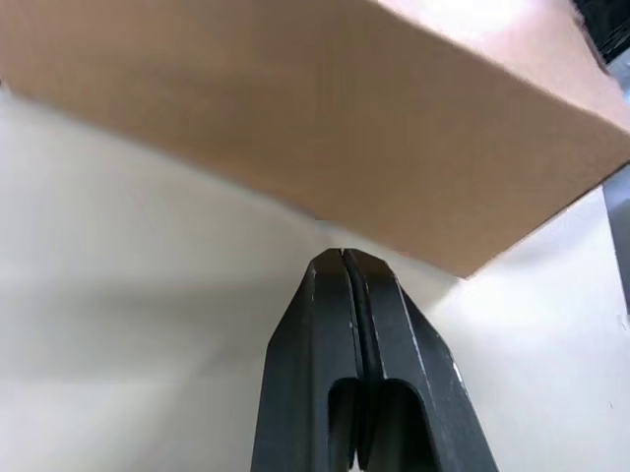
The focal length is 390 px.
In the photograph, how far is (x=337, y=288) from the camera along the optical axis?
0.072 meters

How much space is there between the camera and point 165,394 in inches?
3.60

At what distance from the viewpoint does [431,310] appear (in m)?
0.131

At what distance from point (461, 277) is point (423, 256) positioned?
0.064 feet

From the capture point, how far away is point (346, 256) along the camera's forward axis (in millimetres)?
86

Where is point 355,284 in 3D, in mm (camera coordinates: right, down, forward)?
(8, 9, 75)

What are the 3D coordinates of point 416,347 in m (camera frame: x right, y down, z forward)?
(0.016, 0.018, 0.062)

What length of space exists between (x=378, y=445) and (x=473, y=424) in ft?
0.052

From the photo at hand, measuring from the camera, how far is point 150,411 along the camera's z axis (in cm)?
8.9

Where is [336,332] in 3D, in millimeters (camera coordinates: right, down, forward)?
(3, 15, 63)

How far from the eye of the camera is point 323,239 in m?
0.124

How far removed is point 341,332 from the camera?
63 millimetres

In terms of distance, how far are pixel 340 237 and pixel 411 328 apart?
2.52 inches

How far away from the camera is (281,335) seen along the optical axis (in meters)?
0.067

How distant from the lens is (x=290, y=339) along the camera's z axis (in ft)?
0.213
